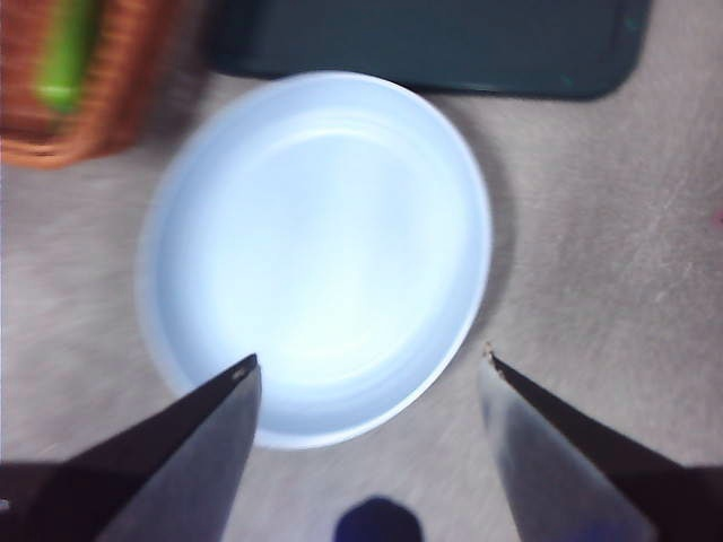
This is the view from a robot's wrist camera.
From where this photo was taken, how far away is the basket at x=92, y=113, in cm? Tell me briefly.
It's 28.9 centimeters away.
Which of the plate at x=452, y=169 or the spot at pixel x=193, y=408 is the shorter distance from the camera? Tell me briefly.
The spot at pixel x=193, y=408 sits closer.
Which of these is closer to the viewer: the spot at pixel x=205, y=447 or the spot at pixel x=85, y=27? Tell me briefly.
The spot at pixel x=205, y=447, I think.
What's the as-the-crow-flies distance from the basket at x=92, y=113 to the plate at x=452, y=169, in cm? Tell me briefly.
Close to 20.5 centimeters.
